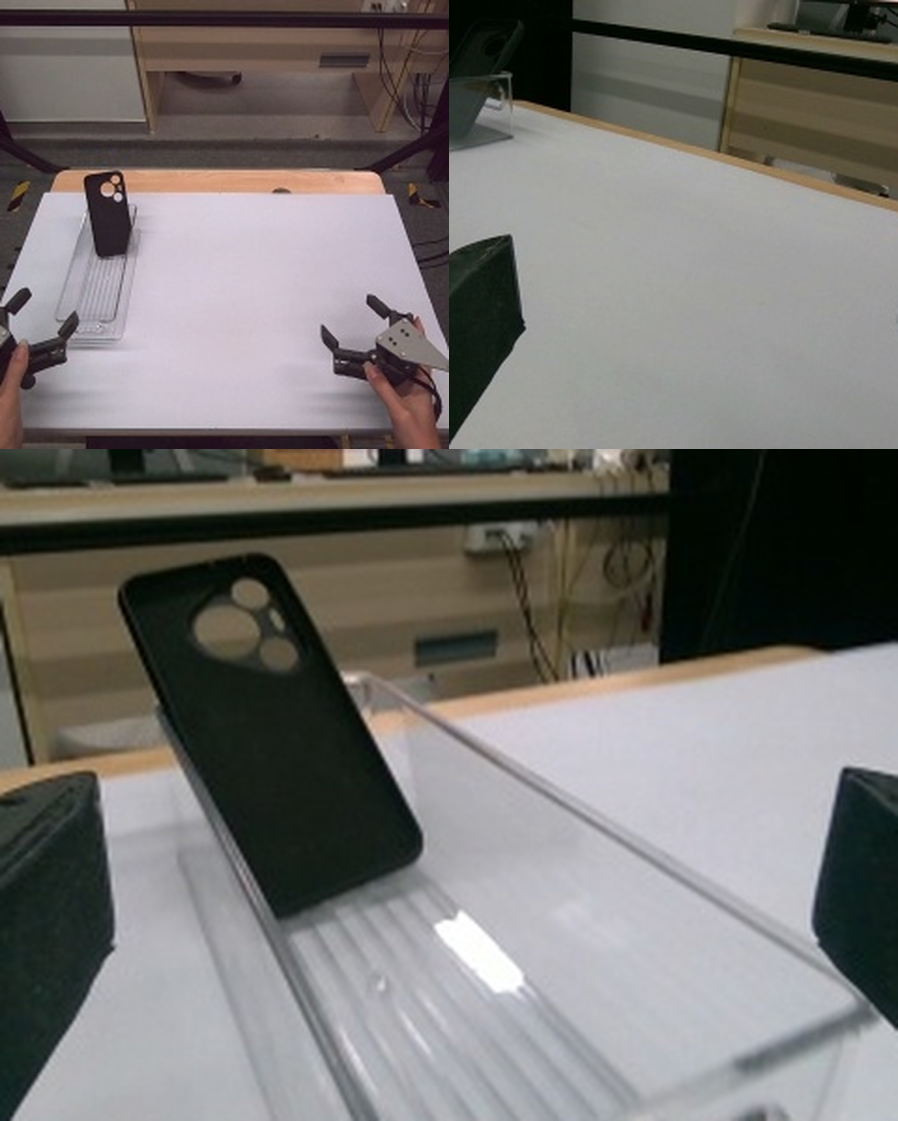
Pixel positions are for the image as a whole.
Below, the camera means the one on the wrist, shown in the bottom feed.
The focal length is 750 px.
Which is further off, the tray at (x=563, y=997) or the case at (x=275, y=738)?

The case, I'd say.

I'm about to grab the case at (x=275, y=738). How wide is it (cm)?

Roughly 7.9 centimetres.

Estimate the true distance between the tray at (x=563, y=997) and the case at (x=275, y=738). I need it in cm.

Roughly 15.6 centimetres.

